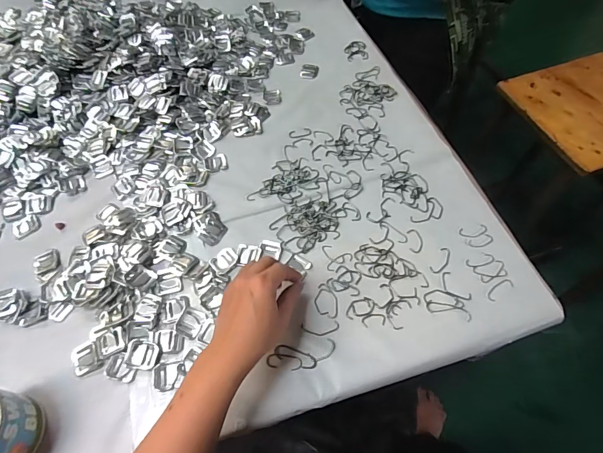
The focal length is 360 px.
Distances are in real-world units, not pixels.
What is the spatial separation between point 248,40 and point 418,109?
0.367 m

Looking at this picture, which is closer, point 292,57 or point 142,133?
point 142,133

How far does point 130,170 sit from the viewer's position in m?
0.566

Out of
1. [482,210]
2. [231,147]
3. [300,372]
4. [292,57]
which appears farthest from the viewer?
[292,57]

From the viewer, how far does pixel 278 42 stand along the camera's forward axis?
713 millimetres

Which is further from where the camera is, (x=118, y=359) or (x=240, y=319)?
(x=118, y=359)

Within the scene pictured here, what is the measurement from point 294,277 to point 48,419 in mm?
315

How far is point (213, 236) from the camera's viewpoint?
0.500 meters

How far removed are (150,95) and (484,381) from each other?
1.288 m

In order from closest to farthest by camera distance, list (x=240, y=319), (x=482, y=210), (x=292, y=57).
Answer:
(x=240, y=319)
(x=482, y=210)
(x=292, y=57)

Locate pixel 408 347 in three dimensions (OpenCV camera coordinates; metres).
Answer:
(0.124, 0.140, 0.415)

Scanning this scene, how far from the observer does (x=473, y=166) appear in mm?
1391

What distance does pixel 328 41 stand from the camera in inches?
27.83

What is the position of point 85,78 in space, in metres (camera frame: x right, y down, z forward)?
(-0.377, -0.257, 0.626)

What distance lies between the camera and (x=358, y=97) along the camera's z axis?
0.624 m

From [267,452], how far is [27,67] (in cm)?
72.1

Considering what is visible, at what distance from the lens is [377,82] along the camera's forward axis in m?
0.637

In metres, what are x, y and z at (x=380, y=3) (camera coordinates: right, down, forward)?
(0.183, -0.518, 0.834)

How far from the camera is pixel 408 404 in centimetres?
105.0

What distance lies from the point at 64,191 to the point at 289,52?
467 millimetres

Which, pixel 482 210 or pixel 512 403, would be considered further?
pixel 512 403

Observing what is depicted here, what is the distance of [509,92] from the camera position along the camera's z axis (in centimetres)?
82.6

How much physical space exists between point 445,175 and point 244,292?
0.347m
